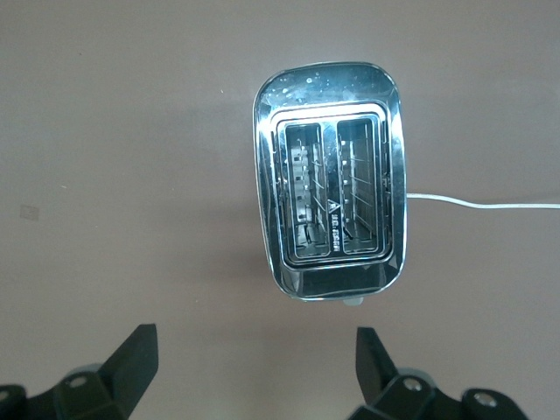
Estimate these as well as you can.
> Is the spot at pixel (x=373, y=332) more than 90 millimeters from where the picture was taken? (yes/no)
yes
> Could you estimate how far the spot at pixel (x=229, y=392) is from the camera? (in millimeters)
599 millimeters
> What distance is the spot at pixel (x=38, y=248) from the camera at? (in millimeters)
547 millimeters
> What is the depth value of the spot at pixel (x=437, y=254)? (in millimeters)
557 millimeters
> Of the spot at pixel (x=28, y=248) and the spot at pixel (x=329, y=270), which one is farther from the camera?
the spot at pixel (x=28, y=248)
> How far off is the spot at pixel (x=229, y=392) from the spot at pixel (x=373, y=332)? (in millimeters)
548 millimeters
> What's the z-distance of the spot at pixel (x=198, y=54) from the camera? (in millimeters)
499 millimeters
